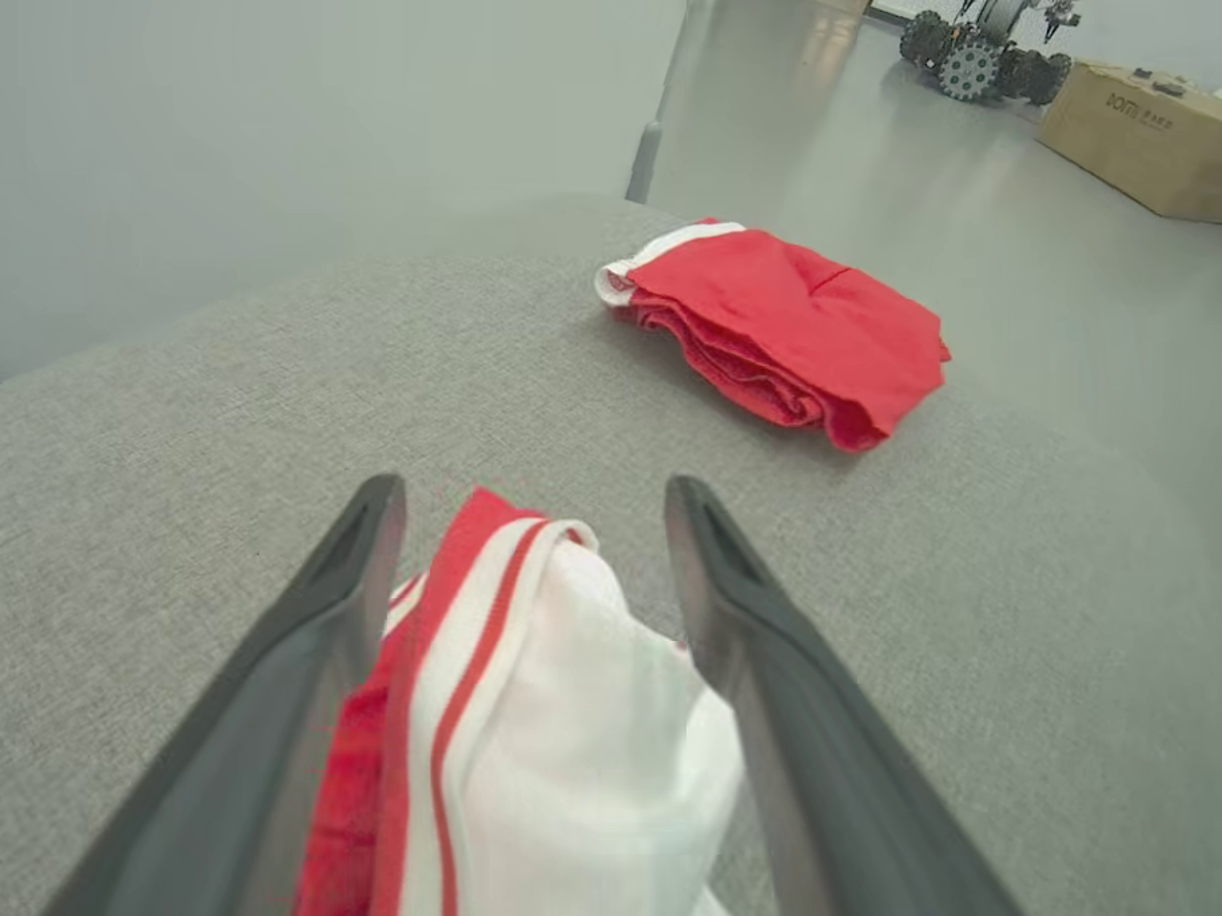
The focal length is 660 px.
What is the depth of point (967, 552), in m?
0.28
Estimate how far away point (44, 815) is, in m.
0.14
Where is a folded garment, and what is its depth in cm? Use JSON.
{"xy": [796, 321], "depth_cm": 30.9}
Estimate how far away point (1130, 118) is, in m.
2.03
